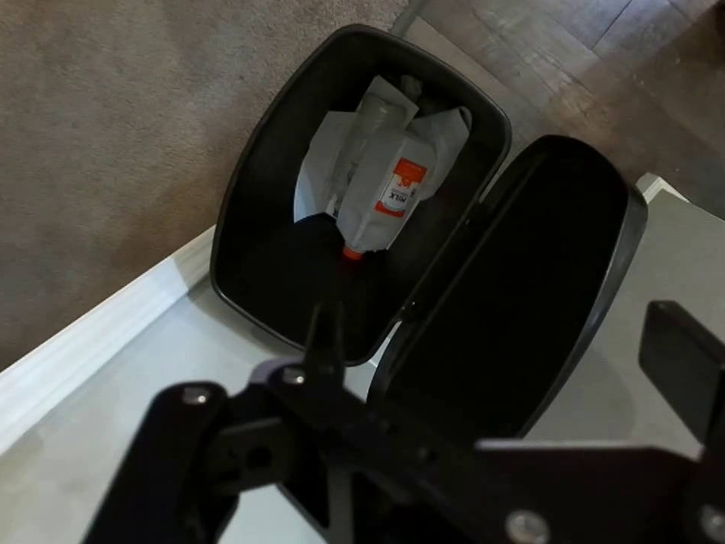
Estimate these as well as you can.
Under 1000 millimetres from the camera, pixel (363, 35)? Return JSON.
Answer: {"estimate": true}
I want to know how far the milk jug at (391, 186) is from pixel (34, 110). (in mm) Return JSON.
Answer: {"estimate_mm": 846}
Need the camera-distance difference: pixel (34, 110) minus pixel (246, 455). (in mm) Return JSON.
Answer: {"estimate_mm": 1140}
Please tell me the depth of the milk jug at (391, 186) as seen from the camera. (in mm) Return JSON.
Answer: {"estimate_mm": 954}
depth from camera for pixel (368, 142)
(in mm) Return JSON.
Answer: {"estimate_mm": 1010}
